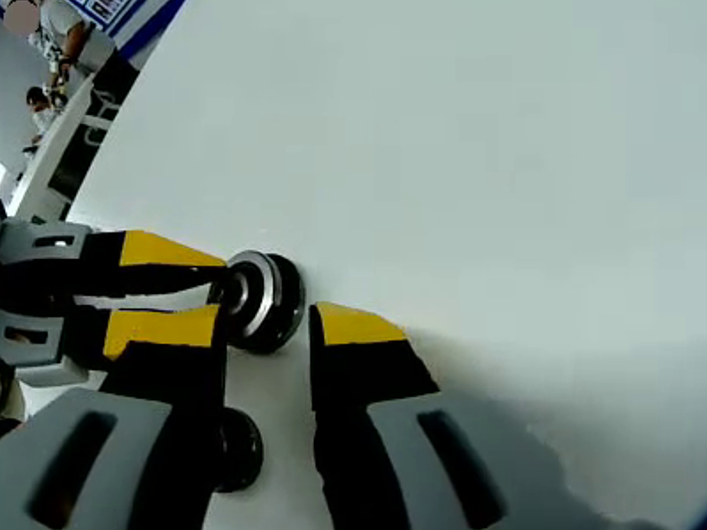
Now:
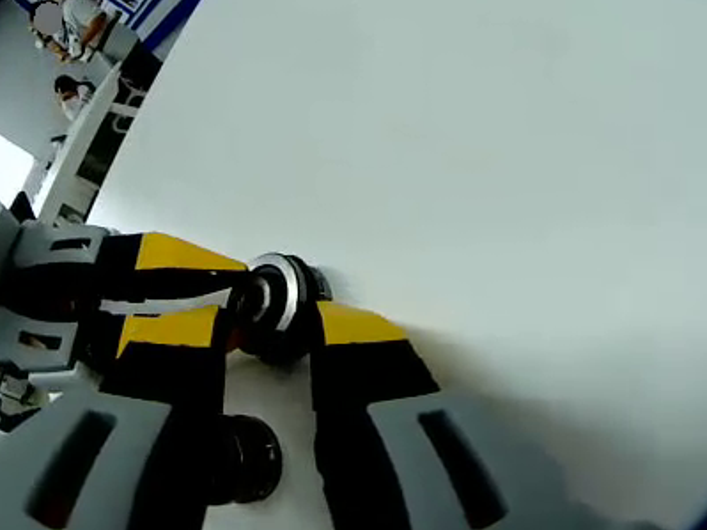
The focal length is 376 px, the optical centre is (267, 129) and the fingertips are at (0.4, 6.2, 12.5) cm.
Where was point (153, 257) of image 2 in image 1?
[136, 254]
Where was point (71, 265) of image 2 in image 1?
[56, 261]
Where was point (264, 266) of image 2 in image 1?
[242, 263]
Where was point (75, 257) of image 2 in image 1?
[59, 254]
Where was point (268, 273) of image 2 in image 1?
[246, 270]
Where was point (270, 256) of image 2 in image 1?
[248, 253]
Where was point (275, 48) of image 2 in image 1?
[249, 61]
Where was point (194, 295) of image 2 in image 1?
[175, 290]
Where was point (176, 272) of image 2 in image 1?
[159, 268]
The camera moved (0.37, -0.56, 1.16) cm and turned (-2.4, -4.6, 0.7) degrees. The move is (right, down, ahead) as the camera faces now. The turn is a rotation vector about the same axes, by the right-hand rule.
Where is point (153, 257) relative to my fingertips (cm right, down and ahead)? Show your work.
Same point in image 1: (136, 254)
Lens distortion: significant, but it mostly cancels in the depth
With the camera's turn undone = (136, 254) rotated by (2.4, 4.6, -0.7) degrees = (172, 235)
Disparity in y = 235 - 257 = -22 px
Pixels from centre = 235 - 129 = 106 px
Depth = (focal length * move down - pixels from centre * move ahead) / disparity = (376 * (-0.56) - 106 * 1.16) / (-22) = (-210.56 - 122.96) / (-22) = -333.52 / (-22) = 15.2 cm
Right of the camera: about -5.0 cm
Down from the camera: about 5.6 cm
Offset = (right, down, depth) - fingertips = (-5.0, 5.6, 15.2) - (0.4, 6.2, 12.5) = (-5.4, -0.6, 2.7) cm
If I closed now, would that point be between the fingertips? no
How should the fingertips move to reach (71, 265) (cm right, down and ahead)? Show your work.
Same point in image 1: (56, 261)
Lens distortion: too large to triangulate
Depth by eye: about 14.7 cm
Right of the camera: about -8.9 cm
Down from the camera: about 6.2 cm
Offset = (right, down, depth) - fingertips = (-8.9, 6.2, 14.7) - (0.4, 6.2, 12.5) = (-9.3, 0.0, 2.2) cm
If I closed now, would that point be between the fingertips? no
